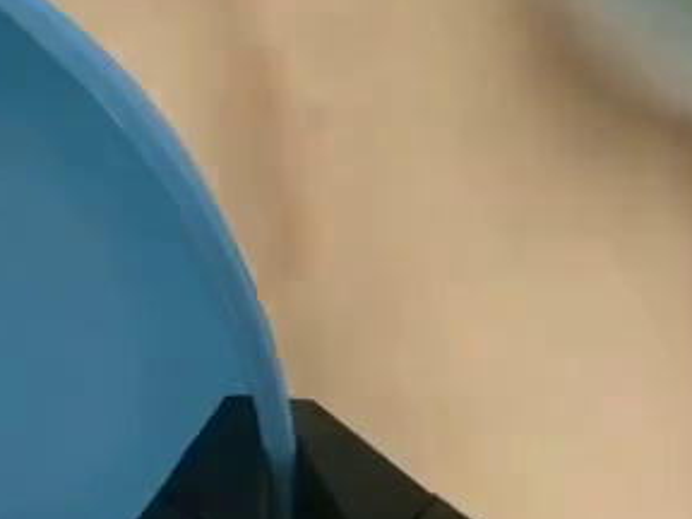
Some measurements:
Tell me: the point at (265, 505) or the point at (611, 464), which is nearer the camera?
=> The point at (265, 505).
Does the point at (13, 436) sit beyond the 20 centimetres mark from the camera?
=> No.
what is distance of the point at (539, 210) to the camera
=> 23.7 centimetres.
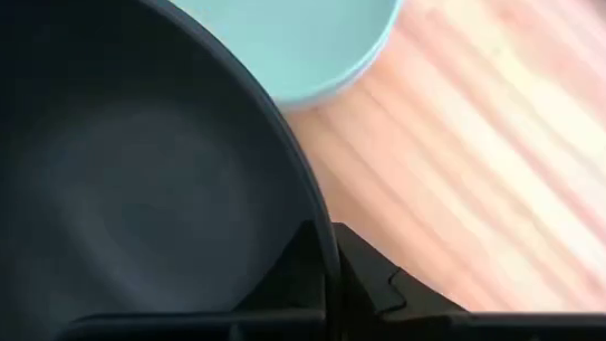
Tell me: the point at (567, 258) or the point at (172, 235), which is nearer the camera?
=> The point at (172, 235).
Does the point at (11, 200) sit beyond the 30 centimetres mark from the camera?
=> No.
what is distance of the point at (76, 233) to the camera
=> 13.6 centimetres.
